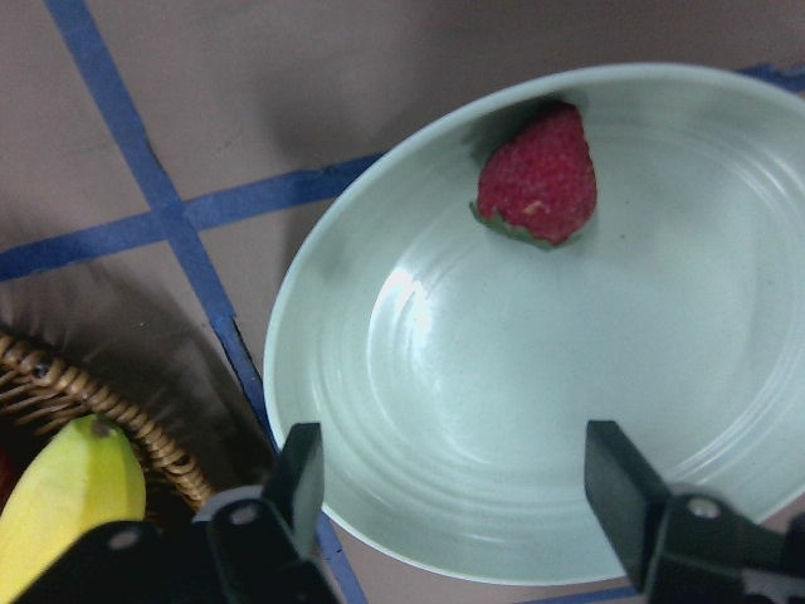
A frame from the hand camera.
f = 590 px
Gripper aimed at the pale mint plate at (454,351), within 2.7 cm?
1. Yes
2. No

1.

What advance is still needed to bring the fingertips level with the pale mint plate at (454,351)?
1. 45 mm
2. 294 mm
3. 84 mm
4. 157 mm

1.

